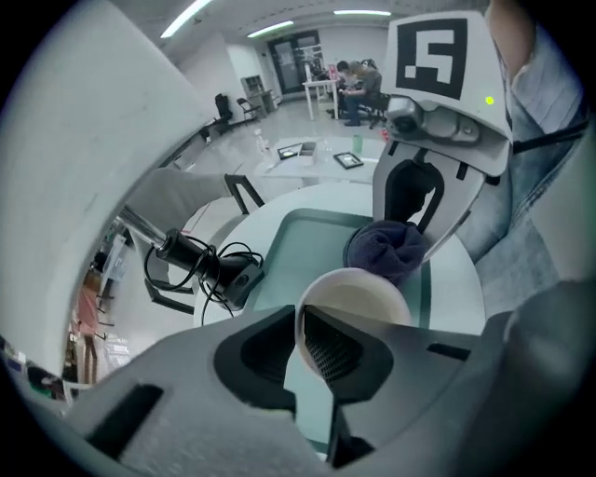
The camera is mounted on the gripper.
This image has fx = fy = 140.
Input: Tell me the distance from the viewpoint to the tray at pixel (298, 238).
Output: Approx. 23.6 cm.
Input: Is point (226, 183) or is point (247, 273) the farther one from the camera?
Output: Point (226, 183).
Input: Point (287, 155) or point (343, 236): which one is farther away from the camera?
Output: Point (287, 155).
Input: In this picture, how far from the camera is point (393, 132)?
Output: Approx. 9.2 cm.
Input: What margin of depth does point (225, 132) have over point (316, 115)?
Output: Approx. 56.8 cm.
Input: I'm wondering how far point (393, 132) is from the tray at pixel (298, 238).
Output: Approx. 19.0 cm.
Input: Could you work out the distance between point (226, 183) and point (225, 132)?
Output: Approx. 425.9 cm.
